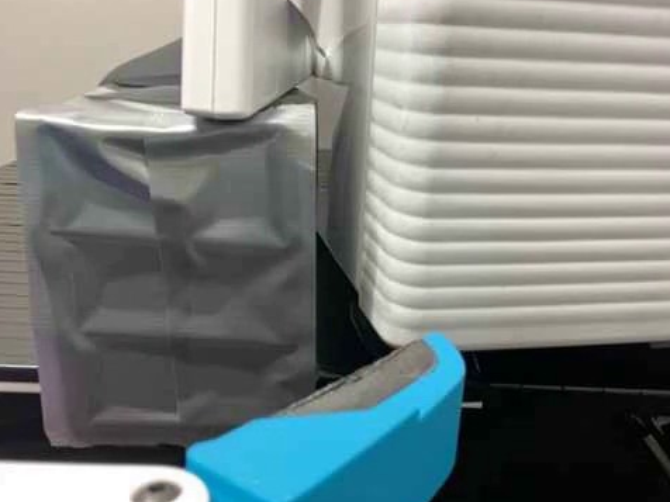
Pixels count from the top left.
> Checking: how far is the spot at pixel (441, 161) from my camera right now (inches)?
Its depth is about 7.2 inches.
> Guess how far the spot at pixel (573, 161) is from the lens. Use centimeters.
18.2 centimeters or so.
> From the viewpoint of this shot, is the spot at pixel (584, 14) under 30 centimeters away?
Yes
